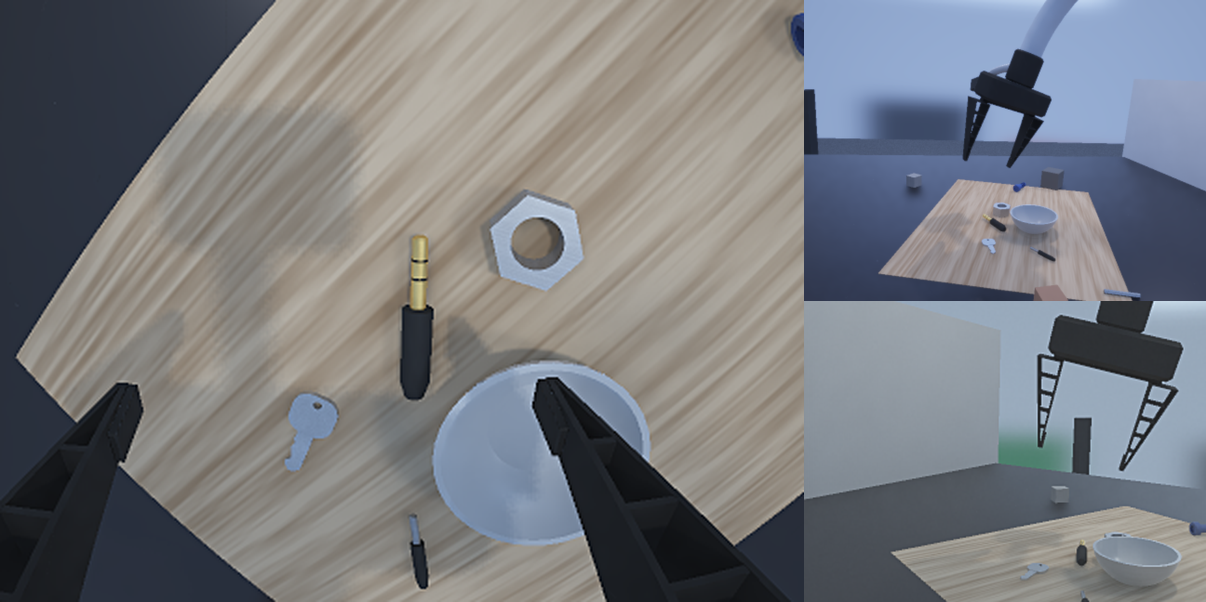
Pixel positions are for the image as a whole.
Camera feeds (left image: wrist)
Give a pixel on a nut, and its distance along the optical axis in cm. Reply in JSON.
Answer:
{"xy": [550, 262], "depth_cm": 22.9}

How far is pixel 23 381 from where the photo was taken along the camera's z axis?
0.301 m

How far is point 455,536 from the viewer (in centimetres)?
29.0

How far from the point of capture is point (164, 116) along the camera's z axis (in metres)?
0.242

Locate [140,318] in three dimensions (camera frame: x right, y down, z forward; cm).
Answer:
(-12.4, 1.0, 27.4)

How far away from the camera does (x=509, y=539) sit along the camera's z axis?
0.819ft

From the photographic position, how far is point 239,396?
0.280 m

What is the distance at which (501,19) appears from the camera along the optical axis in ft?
0.699

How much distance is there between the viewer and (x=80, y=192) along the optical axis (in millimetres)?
258

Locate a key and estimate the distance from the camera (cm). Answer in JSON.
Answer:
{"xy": [310, 424], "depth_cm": 27.6}

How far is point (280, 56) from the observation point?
0.747 ft

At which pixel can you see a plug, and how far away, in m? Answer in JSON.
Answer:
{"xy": [417, 327], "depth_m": 0.243}

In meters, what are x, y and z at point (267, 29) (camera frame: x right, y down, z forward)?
(-0.053, -0.109, 0.224)

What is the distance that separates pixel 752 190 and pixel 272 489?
26.1 centimetres

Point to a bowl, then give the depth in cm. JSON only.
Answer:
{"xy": [514, 458], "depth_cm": 26.7}
